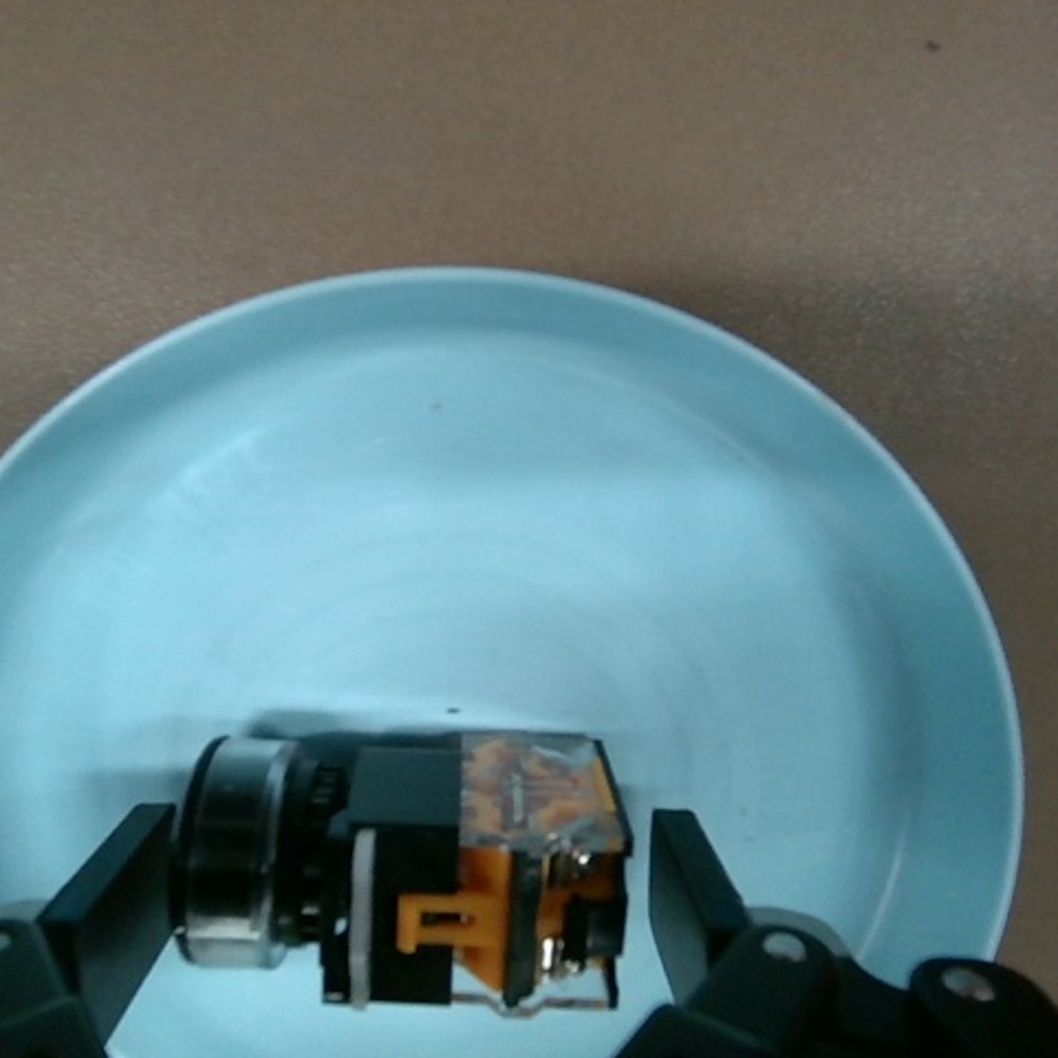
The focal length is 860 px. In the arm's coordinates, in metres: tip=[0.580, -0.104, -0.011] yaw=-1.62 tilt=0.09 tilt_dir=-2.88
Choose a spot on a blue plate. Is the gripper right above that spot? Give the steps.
Blue plate: at (437, 530)
Where the gripper would land: (414, 861)
Error right in the image ≈ 0.006 m
Error up in the image ≈ 0.067 m
Image right, in the arm's axes = (cos(yaw), sin(yaw)) = (cos(-1.62), sin(-1.62)) = (-0.049, -0.999)
Image up, in the arm's axes = (-sin(yaw), cos(yaw)) = (0.999, -0.049)
Move = error right · image right + error up · image up = 0.006 · (-0.049, -0.999) + 0.067 · (0.999, -0.049) = (0.067, -0.009) m
Target = tip + move = (0.580, -0.104) + (0.067, -0.009) = (0.647, -0.113) m
Length of the move = √(0.067² + (-0.009)²) = 0.068 m
Lined up (within 0.02 m)? 0.068 ≥ 0.02, so no
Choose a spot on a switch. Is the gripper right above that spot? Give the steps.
Switch: at (419, 867)
Where the gripper would land: (414, 861)
Error right in the image ≈ 0.003 m
Error up in the image ≈ 0.023 m
Image right, in the arm's axes = (cos(yaw), sin(yaw)) = (cos(-1.62), sin(-1.62)) = (-0.049, -0.999)
Image up, in the arm's axes = (-sin(yaw), cos(yaw)) = (0.999, -0.049)
Move = error right · image right + error up · image up = 0.003 · (-0.049, -0.999) + 0.023 · (0.999, -0.049) = (0.023, -0.004) m
Target = tip + move = (0.580, -0.104) + (0.023, -0.004) = (0.603, -0.108) m
Length of the move = √(0.023² + (-0.004)²) = 0.023 m
Lined up (within 0.02 m)? 0.023 ≥ 0.02, so no
